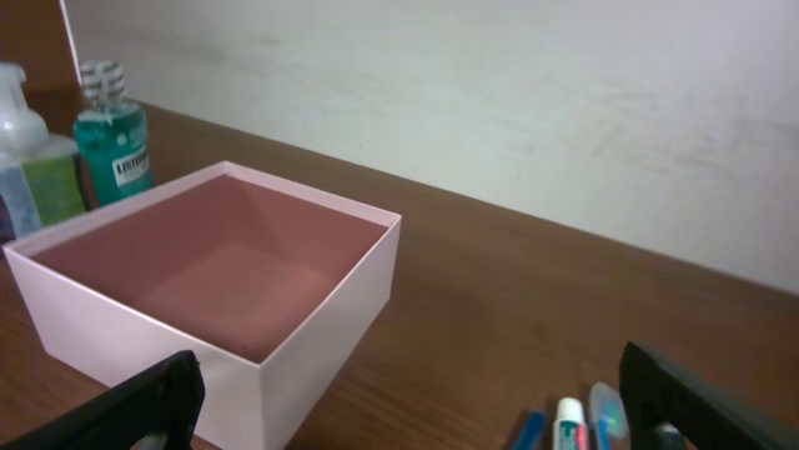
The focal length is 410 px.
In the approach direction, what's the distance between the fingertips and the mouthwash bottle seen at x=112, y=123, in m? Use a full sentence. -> The remaining forward travel before the fingers are even with the mouthwash bottle seen at x=112, y=123 is 0.282 m.
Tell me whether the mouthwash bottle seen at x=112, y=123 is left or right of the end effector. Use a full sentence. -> To line up with the mouthwash bottle seen at x=112, y=123, the gripper must shift left.
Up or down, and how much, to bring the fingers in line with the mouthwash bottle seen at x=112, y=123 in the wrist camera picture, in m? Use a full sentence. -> The up/down offset of the mouthwash bottle seen at x=112, y=123 from the tool axis, in the tool frame, is 0.005 m up.
